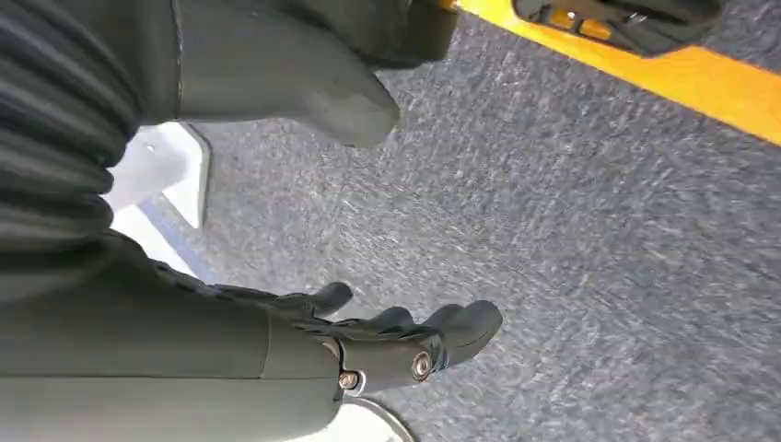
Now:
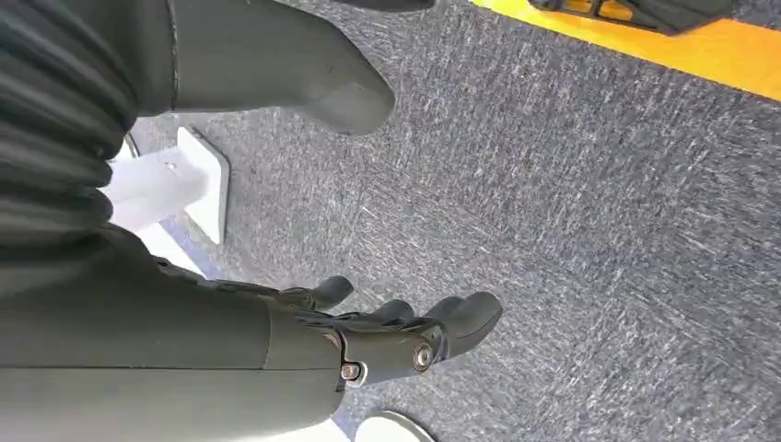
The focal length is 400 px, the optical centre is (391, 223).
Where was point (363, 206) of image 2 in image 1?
[344, 200]
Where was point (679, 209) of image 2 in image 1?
[642, 221]
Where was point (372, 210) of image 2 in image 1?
[353, 204]
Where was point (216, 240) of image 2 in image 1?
[195, 224]
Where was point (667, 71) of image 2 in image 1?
[639, 91]
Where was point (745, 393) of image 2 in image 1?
[690, 392]
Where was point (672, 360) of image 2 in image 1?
[628, 360]
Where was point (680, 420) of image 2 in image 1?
[631, 415]
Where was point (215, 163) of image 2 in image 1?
[196, 147]
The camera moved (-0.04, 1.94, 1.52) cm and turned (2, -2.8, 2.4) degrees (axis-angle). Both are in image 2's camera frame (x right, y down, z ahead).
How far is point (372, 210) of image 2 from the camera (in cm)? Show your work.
Match in image 1: (353, 204)
Lens distortion: small
Without the rotation = (353, 204) rotated by (-2, 2.8, -2.4) degrees = (372, 219)
Disparity in y = 219 - 210 = 9 px, too small to triangulate
Estimated depth ≈ 84.4 cm
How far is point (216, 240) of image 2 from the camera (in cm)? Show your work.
Match in image 1: (195, 224)
Lens distortion: small
Without the rotation = (195, 224) rotated by (-2, 2.8, -2.4) degrees = (219, 245)
Disparity in y = 245 - 240 = 5 px, too small to triangulate
Estimated depth ≈ 136.1 cm
